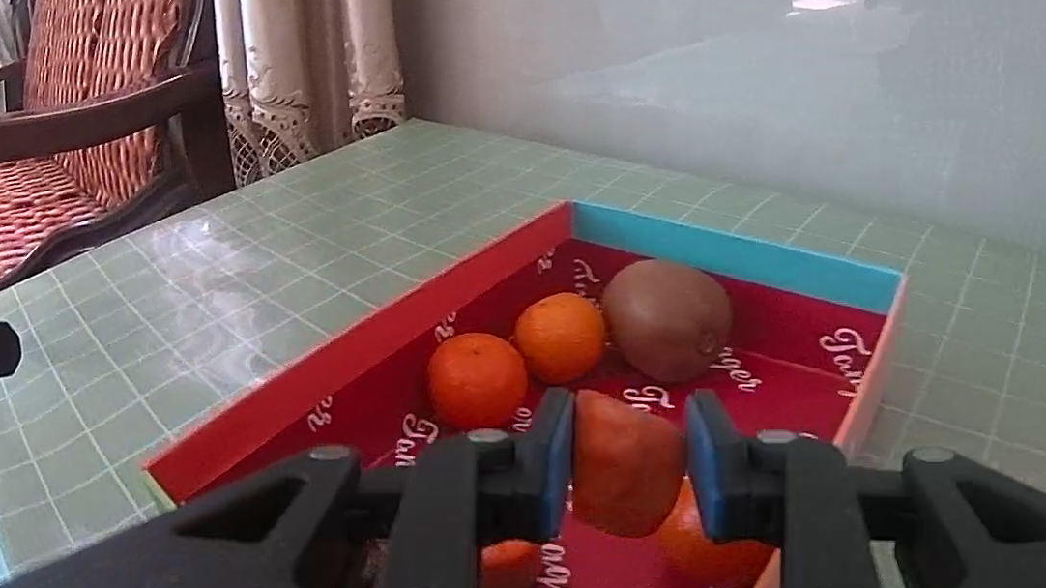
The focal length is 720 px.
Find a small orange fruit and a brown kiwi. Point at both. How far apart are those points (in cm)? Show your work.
Small orange fruit: at (559, 336), depth ≈ 29.5 cm
Brown kiwi: at (666, 313), depth ≈ 29.7 cm
Offset in the image plane ≈ 4.5 cm
Depth offset = 29.7 − 29.5 = 0.2 cm
Total distance = √(offset in the image plane² + depth offset²) = √(4.5² + 0.2²) = 4.5 cm
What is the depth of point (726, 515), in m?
0.09
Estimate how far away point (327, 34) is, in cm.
70.3
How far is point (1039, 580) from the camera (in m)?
0.06
